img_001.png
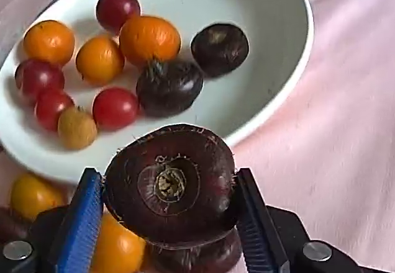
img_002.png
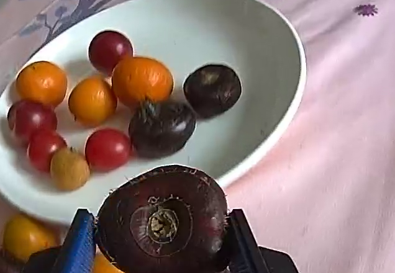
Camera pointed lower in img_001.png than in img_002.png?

Yes.

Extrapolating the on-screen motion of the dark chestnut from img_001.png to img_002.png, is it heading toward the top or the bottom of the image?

The bottom.

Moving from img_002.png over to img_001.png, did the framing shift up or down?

Down.

